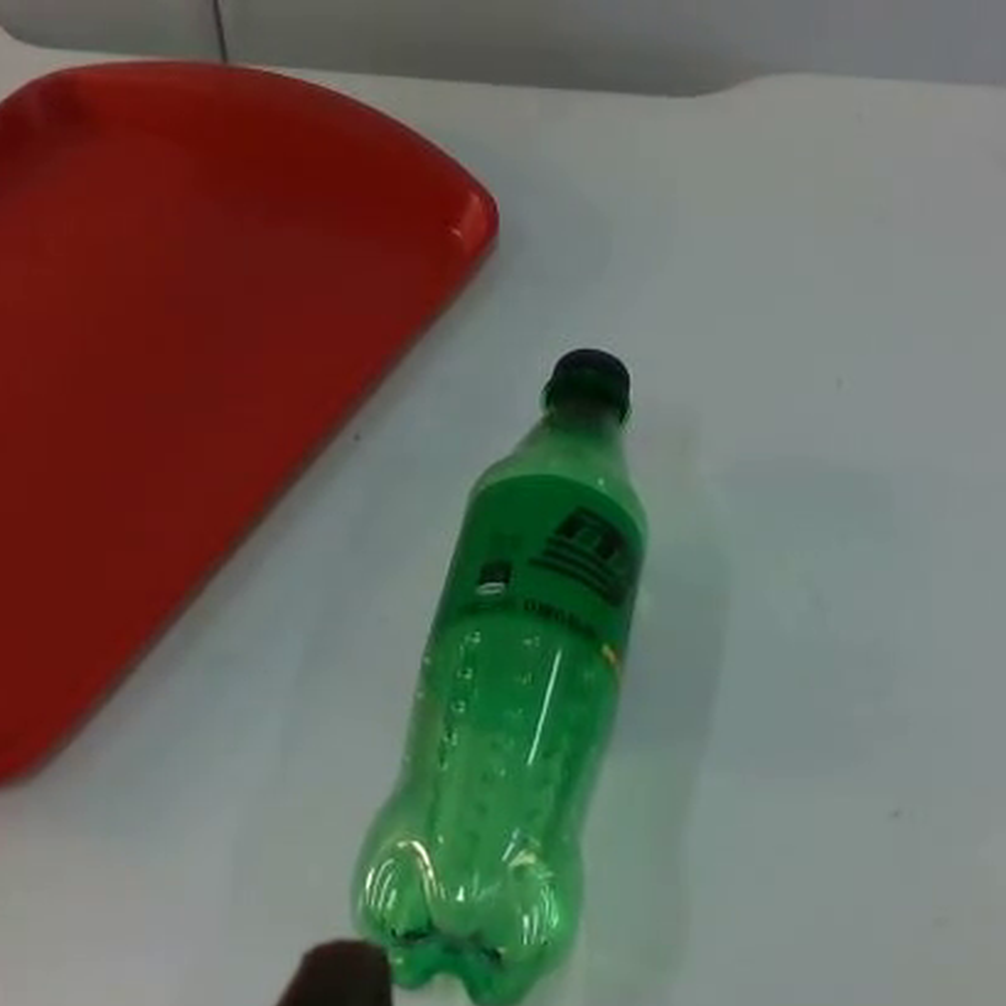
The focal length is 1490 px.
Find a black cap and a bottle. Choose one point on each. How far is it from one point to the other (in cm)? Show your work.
Black cap: at (589, 375), depth ~ 53.0 cm
Bottle: at (468, 871), depth ~ 40.0 cm
Gap across the image ~ 16.1 cm
Depth gap = 53.0 - 40.0 = 13.0 cm
Total distance = sqrt(gap across the image**2 + depth gap**2) = sqrt(16.1**2 + 13.0**2) = 20.7 cm
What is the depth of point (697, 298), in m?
0.62
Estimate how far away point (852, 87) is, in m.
0.72
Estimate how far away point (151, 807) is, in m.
0.47
